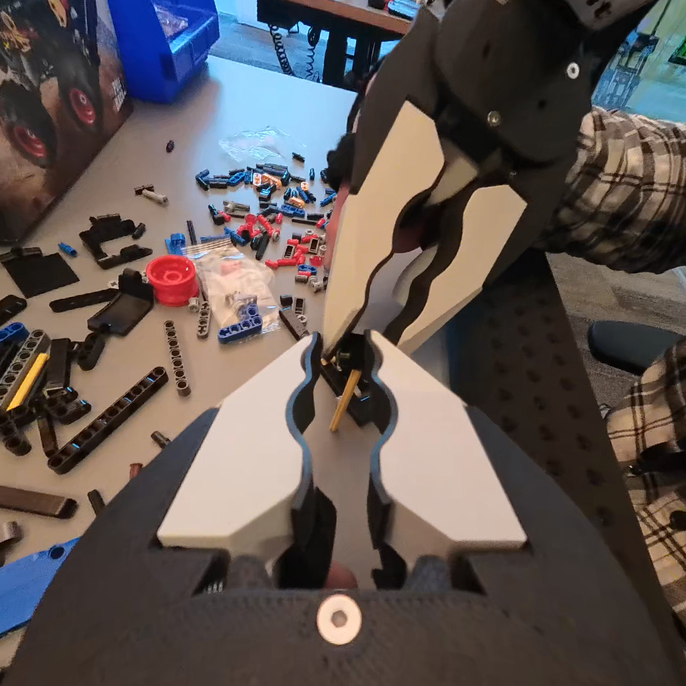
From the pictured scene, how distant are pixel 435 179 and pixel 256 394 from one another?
0.363ft

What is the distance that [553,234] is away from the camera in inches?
11.93

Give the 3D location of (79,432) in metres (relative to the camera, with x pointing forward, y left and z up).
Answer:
(0.182, 0.138, -0.048)

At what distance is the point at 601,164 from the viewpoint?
0.26 metres

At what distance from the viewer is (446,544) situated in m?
0.06

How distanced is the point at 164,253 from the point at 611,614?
314mm

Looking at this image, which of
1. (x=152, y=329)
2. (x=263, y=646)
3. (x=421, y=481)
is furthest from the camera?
(x=152, y=329)

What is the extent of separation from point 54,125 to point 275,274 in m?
0.20

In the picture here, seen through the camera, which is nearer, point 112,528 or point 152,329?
point 112,528

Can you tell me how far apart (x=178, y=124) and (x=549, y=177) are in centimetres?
41.7

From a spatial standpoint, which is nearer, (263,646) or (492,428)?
(263,646)

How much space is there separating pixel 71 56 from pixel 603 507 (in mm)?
497

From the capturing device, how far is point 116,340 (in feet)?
0.73

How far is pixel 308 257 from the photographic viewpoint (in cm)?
31.1

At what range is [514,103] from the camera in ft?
0.49

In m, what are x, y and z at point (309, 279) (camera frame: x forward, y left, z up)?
(0.285, 0.027, 0.048)

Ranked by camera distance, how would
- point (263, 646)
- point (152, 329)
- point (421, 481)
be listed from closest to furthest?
point (263, 646)
point (421, 481)
point (152, 329)

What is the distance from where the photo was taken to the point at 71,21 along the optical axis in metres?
0.31

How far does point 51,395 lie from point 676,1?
506.7cm

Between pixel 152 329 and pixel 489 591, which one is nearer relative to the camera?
pixel 489 591

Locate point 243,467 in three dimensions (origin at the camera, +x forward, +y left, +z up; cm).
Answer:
(7.5, 2.2, -2.8)

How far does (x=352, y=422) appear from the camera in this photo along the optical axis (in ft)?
0.70

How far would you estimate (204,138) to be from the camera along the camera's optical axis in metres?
0.41
